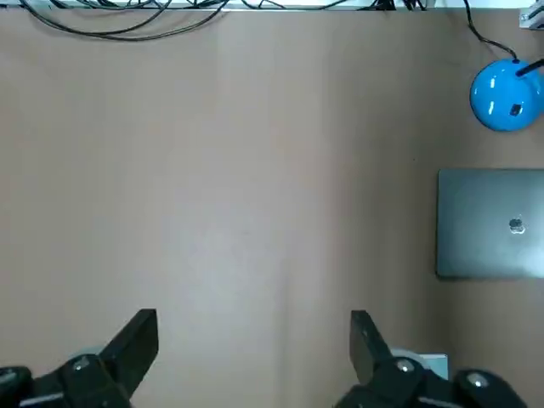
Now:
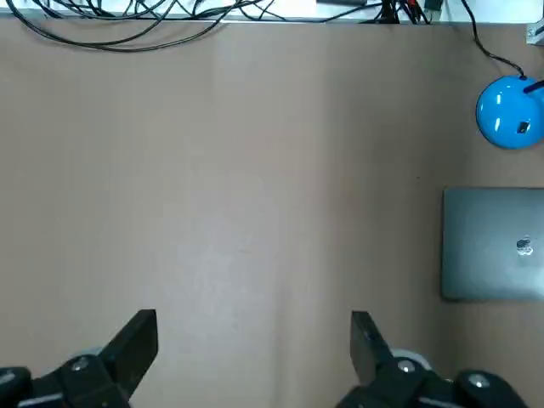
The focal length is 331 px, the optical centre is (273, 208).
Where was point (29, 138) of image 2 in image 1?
[38, 126]
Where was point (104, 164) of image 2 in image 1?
[110, 150]
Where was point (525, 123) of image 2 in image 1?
[518, 105]
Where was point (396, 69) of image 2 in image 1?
[392, 55]
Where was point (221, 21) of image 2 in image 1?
[222, 10]
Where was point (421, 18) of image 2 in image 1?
[416, 4]
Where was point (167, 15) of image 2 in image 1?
[170, 5]
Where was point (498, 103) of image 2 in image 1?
[492, 86]
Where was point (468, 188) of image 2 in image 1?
[463, 170]
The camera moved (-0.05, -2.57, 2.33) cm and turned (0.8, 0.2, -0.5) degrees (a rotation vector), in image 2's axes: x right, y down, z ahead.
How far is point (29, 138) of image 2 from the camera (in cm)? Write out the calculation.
Match in image 1: (38, 126)
Lens distortion: small
With the camera's turn undone = (38, 126) rotated by (-0.8, -0.2, 0.5) degrees = (38, 129)
Parallax in x = 38 - 29 = 9 px, too small to triangulate
Depth by eye: about 66.2 cm
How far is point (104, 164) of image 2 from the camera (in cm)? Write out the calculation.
Match in image 1: (110, 150)
Lens distortion: small
With the camera's turn undone = (110, 150) rotated by (-0.8, -0.2, 0.5) degrees = (109, 153)
Parallax in y = 153 - 164 = -11 px
Pixels from centre = 153 - 208 = -55 px
Depth = (focal length * move down - pixels from centre * move ahead) / parallax = (331 * (-2.57) - (-55) * 2.33) / (-11) = (-850.67 - (-128.15)) / (-11) = -722.52 / (-11) = 65.7 cm
